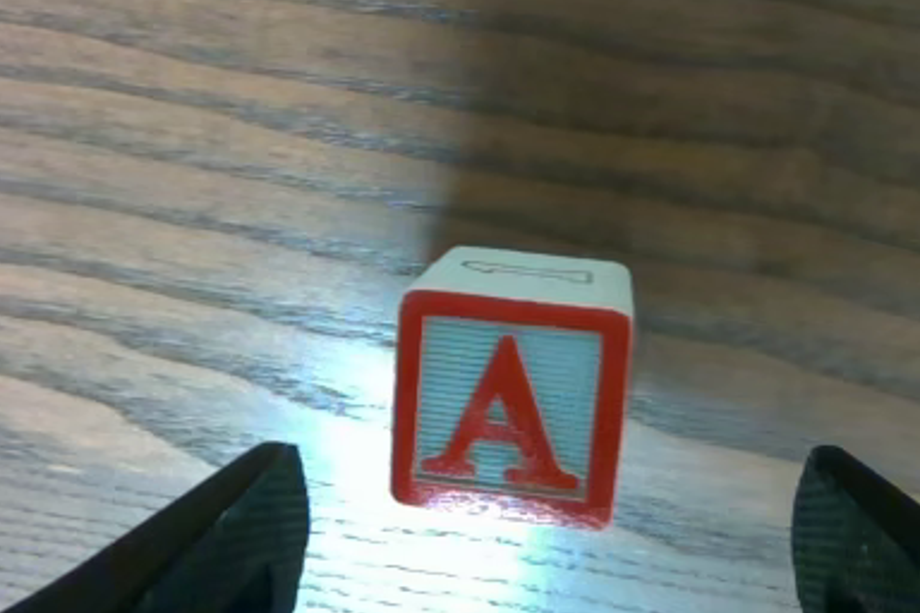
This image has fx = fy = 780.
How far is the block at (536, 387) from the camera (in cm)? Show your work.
True span ≈ 2.8 cm
Edges: (398, 373), (625, 397)
Apparent span = √((625 − 398)² + (397 − 373)²) = 228 px
Depth = focal length × true span ÷ apparent span = 780 × 2.8 ÷ 228 = 9.6 cm
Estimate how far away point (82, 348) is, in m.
0.135
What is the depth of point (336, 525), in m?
0.136
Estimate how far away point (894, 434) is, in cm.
12.6
